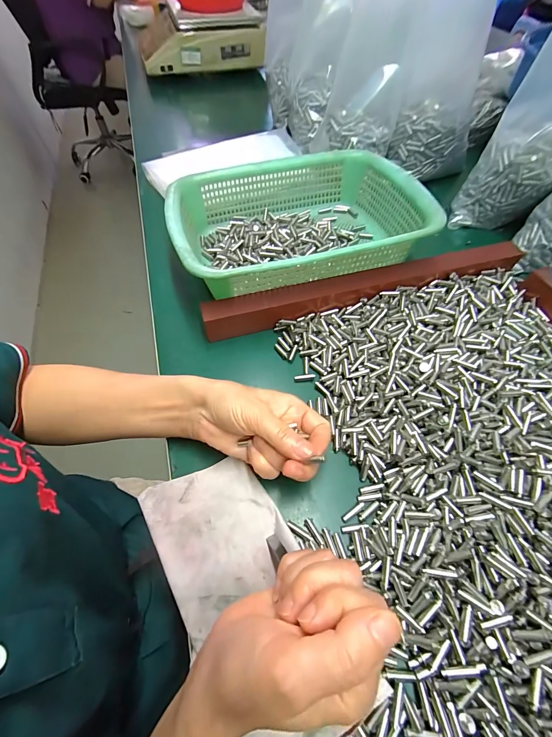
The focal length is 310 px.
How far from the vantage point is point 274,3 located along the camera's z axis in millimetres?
567

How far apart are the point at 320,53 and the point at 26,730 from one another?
81.4 cm

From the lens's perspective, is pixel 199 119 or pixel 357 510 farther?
pixel 199 119

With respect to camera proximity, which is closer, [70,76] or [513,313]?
[513,313]

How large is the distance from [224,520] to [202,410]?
0.089 meters

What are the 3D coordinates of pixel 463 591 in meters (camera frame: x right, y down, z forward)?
(0.124, 0.147, 0.203)

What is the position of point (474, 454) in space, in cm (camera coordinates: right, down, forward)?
(16.0, 7.0, 24.9)

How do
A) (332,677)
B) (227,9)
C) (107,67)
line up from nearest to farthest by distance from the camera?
1. (332,677)
2. (227,9)
3. (107,67)

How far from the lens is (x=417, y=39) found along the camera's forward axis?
45.7 cm

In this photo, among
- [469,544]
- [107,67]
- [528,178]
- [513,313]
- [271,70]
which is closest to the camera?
[469,544]

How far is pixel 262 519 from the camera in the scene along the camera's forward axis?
0.245 m

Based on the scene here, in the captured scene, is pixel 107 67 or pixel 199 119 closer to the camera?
pixel 199 119

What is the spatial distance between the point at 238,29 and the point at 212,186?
2.324 feet

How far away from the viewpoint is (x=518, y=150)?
0.398m

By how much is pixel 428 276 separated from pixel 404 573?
1.011 ft

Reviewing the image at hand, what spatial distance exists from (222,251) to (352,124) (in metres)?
0.306

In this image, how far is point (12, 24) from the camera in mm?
1315

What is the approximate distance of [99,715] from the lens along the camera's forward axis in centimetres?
17.4

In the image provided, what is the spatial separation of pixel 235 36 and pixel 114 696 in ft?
3.915

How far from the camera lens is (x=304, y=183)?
45.5cm

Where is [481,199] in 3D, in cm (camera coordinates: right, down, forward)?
(29.6, -24.3, 44.3)

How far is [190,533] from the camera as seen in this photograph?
23.9 cm

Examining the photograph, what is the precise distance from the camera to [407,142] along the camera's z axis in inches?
19.32
